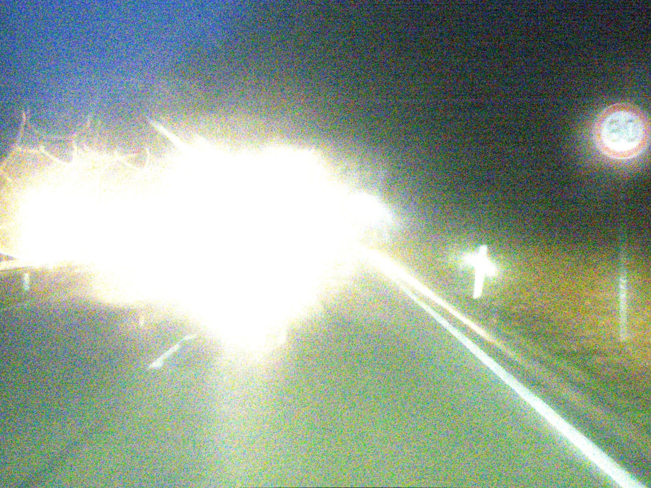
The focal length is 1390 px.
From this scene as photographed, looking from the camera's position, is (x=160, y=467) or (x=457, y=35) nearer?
(x=160, y=467)

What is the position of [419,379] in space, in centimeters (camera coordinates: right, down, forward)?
(90, 129, 1331)

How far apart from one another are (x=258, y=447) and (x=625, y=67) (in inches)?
287

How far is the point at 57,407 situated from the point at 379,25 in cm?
3581

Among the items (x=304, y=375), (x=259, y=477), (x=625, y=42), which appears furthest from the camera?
(x=625, y=42)

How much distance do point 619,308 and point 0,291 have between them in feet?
39.1

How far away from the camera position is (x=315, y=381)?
1276cm

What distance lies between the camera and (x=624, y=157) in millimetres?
14678

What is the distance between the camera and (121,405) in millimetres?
11236

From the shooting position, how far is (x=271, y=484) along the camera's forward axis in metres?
7.98

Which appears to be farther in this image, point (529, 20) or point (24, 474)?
point (529, 20)

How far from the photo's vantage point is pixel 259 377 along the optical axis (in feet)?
43.6

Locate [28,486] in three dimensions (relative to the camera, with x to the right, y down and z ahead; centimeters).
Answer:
(-168, 136, 791)

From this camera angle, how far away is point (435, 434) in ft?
32.1

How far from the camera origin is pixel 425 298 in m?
26.8

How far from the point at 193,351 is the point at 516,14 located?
5.25 metres

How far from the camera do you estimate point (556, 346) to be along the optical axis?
15.2 metres

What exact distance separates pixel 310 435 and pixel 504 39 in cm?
653

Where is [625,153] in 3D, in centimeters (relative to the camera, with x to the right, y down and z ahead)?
(317, -95, 1466)

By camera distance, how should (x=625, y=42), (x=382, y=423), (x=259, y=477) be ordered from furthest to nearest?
(x=625, y=42) → (x=382, y=423) → (x=259, y=477)

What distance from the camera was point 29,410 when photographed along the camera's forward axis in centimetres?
1093

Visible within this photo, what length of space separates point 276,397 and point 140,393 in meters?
1.16
